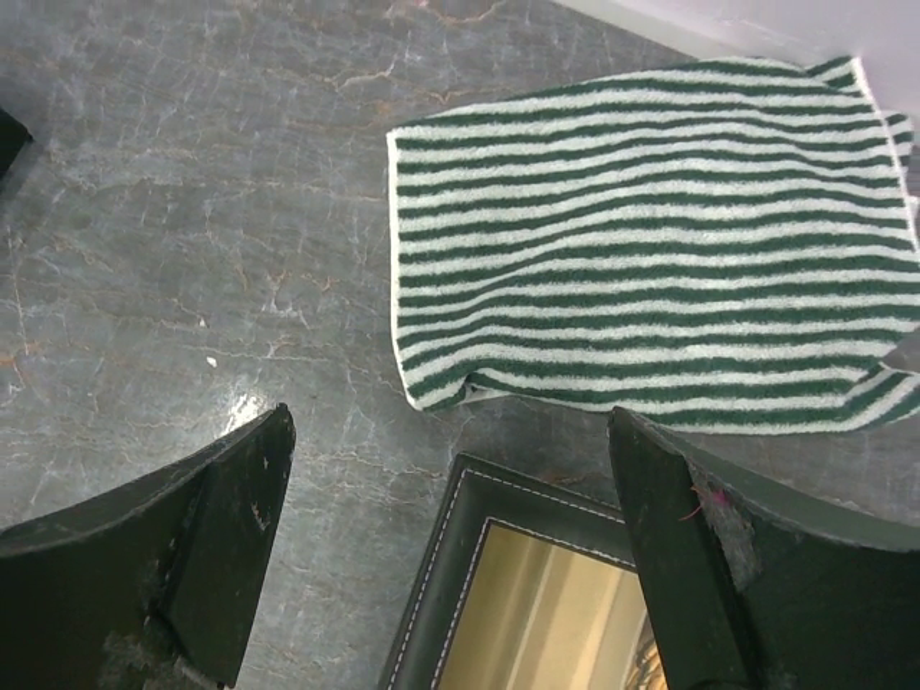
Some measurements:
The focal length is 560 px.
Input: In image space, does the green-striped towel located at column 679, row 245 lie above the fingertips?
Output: Yes.
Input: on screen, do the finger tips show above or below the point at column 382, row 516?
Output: Above.
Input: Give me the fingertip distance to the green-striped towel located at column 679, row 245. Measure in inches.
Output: 10.6 in.
